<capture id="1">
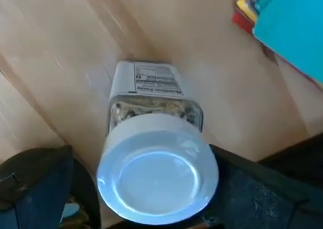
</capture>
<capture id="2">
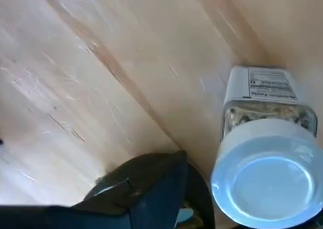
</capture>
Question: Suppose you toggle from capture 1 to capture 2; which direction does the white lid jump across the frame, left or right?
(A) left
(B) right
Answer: B

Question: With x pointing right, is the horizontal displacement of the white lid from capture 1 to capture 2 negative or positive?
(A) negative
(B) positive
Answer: B

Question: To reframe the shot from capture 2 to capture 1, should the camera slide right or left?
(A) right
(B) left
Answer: A

